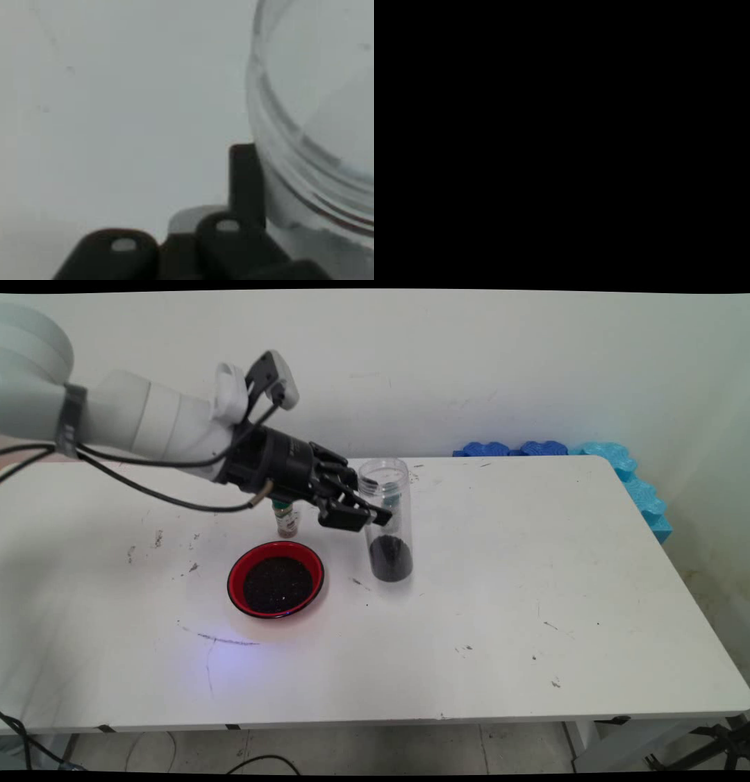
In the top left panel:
Operator: How far are the spot at <107, 260> and the spot at <249, 164> from each other, in centimeters? Return JSON.
Robot: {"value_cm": 5.1}
Operator: Which of the spot at <160, 202> and the spot at <249, 164> is at the front, depth-wise? Return JSON.
Robot: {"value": "spot at <249, 164>"}
Operator: What is the depth value of the spot at <22, 199>, in centimeters? Return JSON.
Robot: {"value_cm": 45.0}
